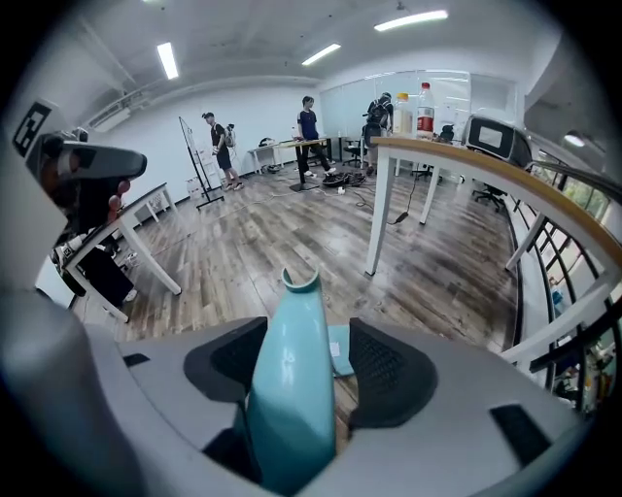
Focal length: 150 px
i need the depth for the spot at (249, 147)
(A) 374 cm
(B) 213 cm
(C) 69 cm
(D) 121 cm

(A) 374 cm

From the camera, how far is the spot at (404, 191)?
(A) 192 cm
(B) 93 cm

(A) 192 cm

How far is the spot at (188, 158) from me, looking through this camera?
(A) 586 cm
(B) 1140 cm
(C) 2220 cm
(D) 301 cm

(D) 301 cm

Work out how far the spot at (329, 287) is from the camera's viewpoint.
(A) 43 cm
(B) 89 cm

(B) 89 cm

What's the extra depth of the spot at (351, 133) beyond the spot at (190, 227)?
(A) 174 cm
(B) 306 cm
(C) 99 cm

(A) 174 cm

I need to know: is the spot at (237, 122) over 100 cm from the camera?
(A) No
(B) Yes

(B) Yes

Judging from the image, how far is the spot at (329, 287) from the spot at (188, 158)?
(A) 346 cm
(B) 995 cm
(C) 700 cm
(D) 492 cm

(D) 492 cm

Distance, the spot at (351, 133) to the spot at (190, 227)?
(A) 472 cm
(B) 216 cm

(A) 472 cm

